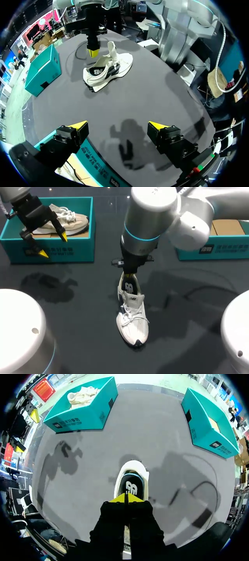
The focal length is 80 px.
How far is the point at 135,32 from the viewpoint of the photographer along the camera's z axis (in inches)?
89.45

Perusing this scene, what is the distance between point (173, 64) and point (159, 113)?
27.90 inches

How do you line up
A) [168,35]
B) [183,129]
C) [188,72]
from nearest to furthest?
[183,129]
[168,35]
[188,72]

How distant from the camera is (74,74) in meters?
0.44

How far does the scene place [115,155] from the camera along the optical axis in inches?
10.32

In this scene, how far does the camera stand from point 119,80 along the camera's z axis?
16.27 inches

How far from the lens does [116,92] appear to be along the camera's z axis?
0.38 metres

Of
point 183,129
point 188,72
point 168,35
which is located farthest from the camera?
point 188,72

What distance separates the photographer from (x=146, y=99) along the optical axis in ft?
1.20

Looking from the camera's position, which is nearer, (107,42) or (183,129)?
(183,129)

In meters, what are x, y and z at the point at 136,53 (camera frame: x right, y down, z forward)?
(0.100, -0.265, 0.506)

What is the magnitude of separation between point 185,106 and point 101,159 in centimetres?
47.6

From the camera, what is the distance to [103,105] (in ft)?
1.17

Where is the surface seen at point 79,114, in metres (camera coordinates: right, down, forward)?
(-0.197, 0.099, 0.335)

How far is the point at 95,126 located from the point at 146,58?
1.603 ft

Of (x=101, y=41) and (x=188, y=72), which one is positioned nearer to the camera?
(x=101, y=41)

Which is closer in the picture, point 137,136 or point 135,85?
point 137,136

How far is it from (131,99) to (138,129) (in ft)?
0.45

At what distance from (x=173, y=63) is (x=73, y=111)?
3.231 ft

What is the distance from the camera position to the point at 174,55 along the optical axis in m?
0.65

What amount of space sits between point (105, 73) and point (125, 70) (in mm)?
121

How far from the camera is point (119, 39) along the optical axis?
596 millimetres

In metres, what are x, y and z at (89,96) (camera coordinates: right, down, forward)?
(-0.156, 0.017, 0.374)
